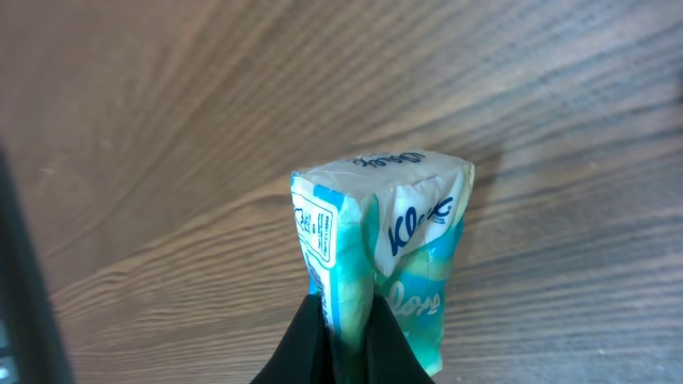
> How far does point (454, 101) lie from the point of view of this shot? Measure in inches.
About 5.8 in.
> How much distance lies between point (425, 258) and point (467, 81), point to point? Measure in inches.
About 3.3 in.
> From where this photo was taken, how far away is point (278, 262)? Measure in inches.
About 8.3 in.
